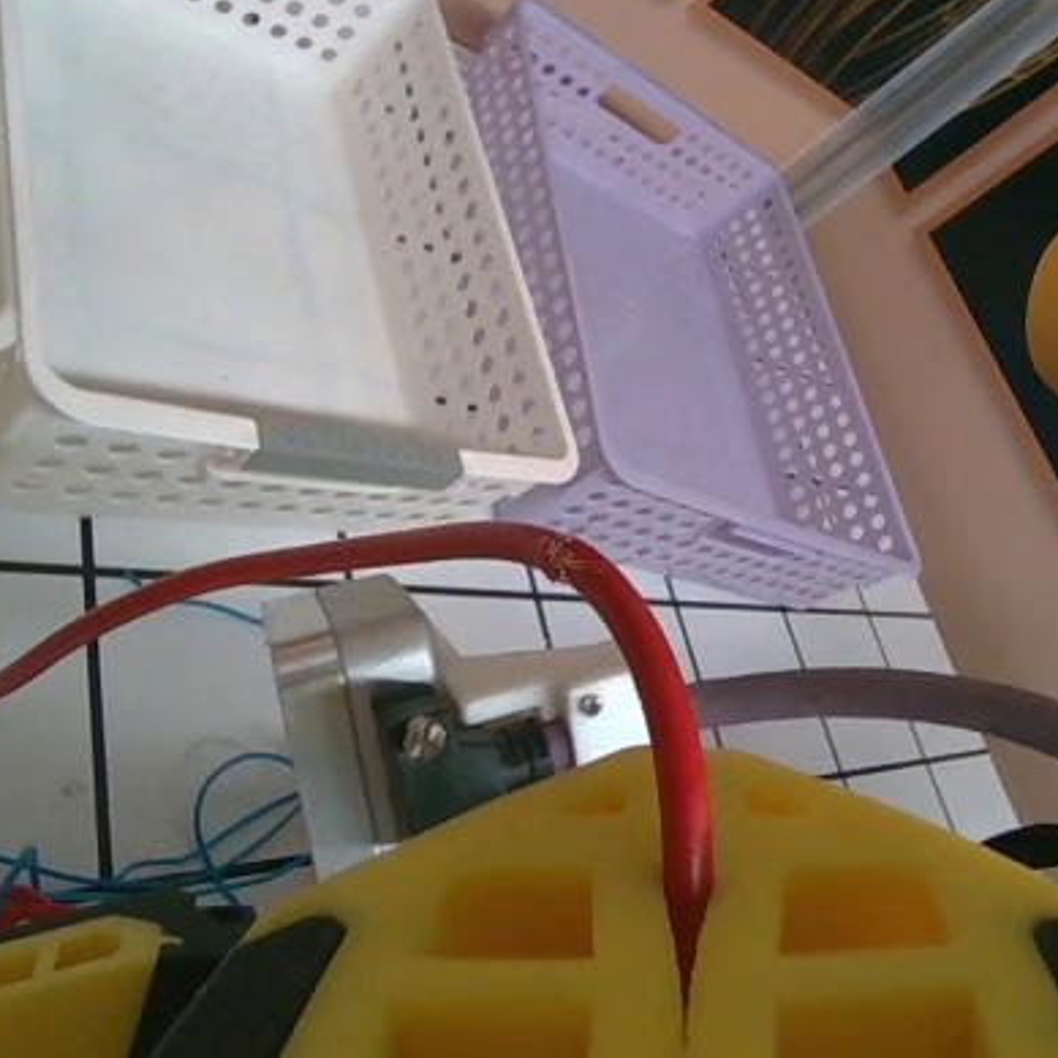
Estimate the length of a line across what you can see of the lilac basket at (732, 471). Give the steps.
Actual span ≈ 35.8 cm
Opposite edges: (521, 2), (729, 589)
Span in pixels = √((729 - 521)² + (589 - 2)²) = 623 px
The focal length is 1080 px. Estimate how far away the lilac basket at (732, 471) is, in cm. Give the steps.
Depth = focal length × actual span / span in pixels = 1080 × 35.8 / 623 = 62.1 cm
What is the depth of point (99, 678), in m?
0.333
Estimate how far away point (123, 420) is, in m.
0.289
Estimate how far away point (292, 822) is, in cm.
35.5
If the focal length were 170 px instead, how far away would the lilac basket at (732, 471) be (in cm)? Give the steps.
Depth = focal length × actual span / span in pixels = 170 × 35.8 / 623 = 9.8 cm
